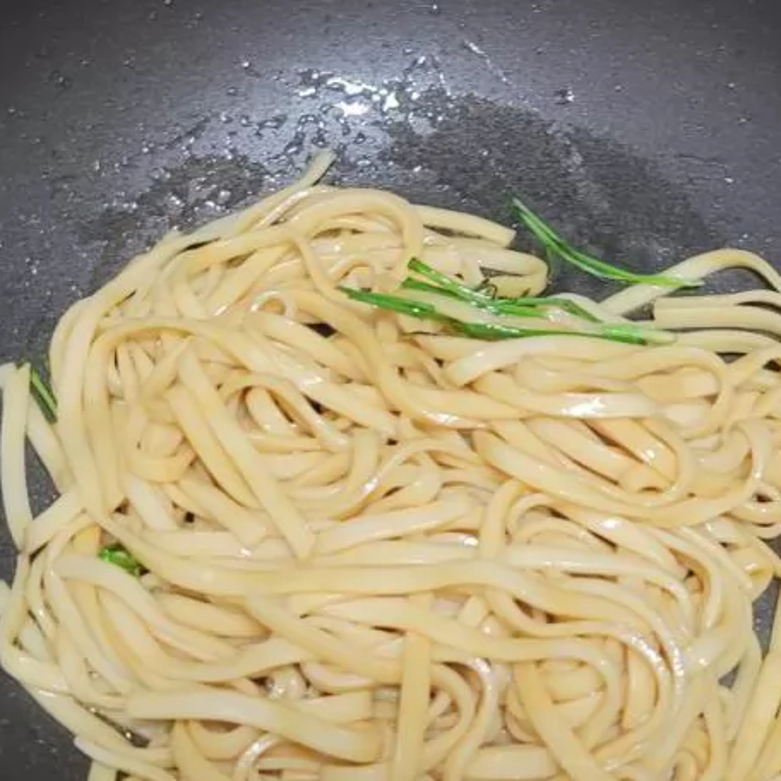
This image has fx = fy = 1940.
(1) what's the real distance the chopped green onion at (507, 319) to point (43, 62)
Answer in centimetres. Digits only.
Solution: 9.8
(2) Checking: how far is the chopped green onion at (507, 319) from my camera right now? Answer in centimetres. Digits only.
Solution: 35.1
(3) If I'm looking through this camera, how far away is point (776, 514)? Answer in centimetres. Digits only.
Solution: 33.8
